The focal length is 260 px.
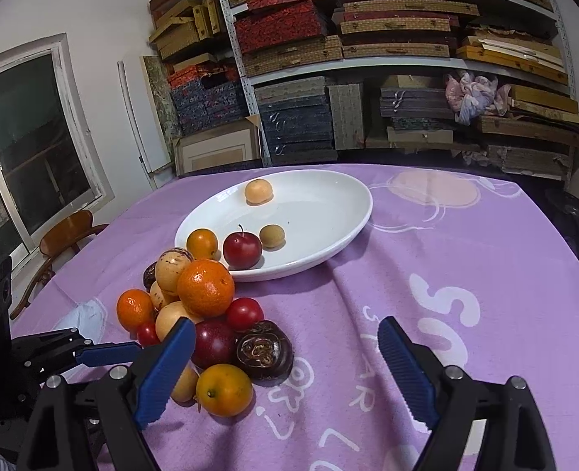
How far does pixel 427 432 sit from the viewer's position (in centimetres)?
9.6

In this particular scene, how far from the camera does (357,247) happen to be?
10.61 inches

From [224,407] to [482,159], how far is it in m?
1.399

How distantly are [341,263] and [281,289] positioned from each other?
6.3 cm

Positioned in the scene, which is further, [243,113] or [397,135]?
[243,113]

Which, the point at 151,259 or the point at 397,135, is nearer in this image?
the point at 151,259

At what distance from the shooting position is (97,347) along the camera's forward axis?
144 mm

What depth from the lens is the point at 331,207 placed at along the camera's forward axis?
34.8cm

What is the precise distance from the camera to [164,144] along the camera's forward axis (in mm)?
1509

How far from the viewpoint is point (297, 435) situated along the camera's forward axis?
12.3 cm

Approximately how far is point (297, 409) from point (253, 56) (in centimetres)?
147.3

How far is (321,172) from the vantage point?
396mm

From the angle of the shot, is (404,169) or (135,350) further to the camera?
(404,169)

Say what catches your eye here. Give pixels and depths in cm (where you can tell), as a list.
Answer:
- yellow-orange fruit [224, 389]: 13.0 cm
- wooden chair [62, 241]
- dark passion fruit [264, 351]: 16.5 cm
- plate [332, 237]
- window [20, 145]

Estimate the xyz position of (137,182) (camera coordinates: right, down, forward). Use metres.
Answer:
(-0.950, -0.347, 1.380)

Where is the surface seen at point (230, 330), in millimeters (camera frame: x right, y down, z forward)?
(-45, 73, 183)

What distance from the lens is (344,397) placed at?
5.56 inches

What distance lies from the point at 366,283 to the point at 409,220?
0.132 m
